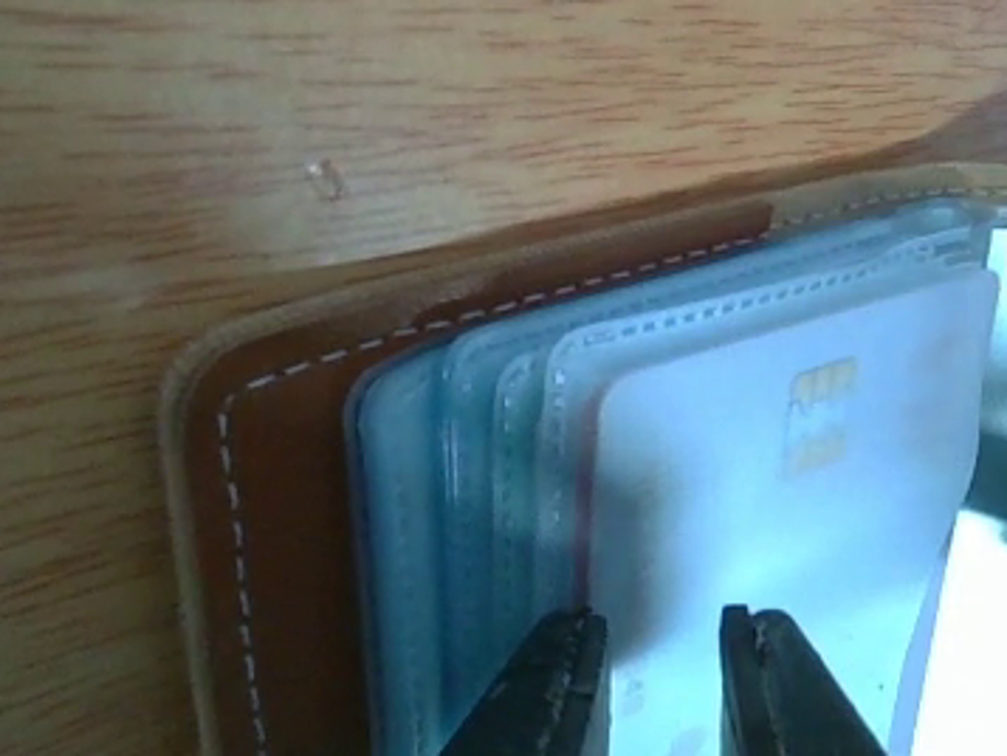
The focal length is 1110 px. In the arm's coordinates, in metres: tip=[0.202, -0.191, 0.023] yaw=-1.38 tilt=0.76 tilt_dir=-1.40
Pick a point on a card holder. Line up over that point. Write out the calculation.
Card holder: at (255, 399)
Spot straight below the gripper: (628, 641)
Error right in the image ~ -0.025 m
Error up in the image ~ 0.032 m
Image right, in the arm's axes = (cos(yaw), sin(yaw)) = (cos(-1.38), sin(-1.38)) = (0.190, -0.982)
Image up, in the arm's axes = (-sin(yaw), cos(yaw)) = (0.982, 0.190)
Move = error right * image right + error up * image up = -0.025 * (0.190, -0.982) + 0.032 * (0.982, 0.190) = (0.027, 0.031) m
New position = tip + move = (0.202, -0.191) + (0.027, 0.031) = (0.229, -0.160) m
Distance to move = sqrt(0.027**2 + 0.031**2) = 0.041 m
Lined up before moving (within 0.02 m)? 0.041 >= 0.02, so no
